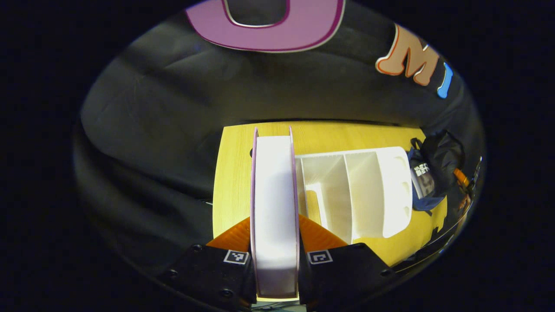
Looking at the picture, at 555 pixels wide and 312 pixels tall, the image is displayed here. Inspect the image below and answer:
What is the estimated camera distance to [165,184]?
1.268ft

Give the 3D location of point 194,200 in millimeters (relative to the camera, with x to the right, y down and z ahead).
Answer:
(-343, 191, 475)

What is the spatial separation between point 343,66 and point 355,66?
3.1 cm

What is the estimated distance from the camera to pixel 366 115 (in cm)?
42.0

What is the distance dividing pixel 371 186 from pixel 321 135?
28.4cm

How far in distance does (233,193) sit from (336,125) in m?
0.471

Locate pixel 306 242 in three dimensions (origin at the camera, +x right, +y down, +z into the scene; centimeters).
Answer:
(2.2, 7.0, 8.5)

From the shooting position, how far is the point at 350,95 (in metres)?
0.312

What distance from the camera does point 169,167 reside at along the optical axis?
36.8cm

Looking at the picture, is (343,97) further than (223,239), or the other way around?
(343,97)

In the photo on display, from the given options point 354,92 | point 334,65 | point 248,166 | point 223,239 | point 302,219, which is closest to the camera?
point 223,239

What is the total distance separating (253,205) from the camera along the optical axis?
0.111 m

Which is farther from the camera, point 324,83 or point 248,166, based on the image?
point 248,166

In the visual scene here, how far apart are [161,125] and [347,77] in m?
0.493

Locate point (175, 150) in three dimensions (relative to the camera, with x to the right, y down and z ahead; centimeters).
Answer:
(-32.5, -3.4, 35.6)

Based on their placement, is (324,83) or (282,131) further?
(282,131)

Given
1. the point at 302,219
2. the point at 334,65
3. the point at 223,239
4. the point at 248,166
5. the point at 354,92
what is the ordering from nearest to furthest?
the point at 223,239 < the point at 302,219 < the point at 334,65 < the point at 354,92 < the point at 248,166

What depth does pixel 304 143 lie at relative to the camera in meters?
0.467

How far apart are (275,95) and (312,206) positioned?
35.8cm

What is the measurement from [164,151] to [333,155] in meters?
0.451

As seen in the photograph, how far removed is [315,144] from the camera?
46.8 cm

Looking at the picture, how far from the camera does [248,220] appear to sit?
4.81 inches

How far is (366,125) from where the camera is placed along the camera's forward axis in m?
0.512
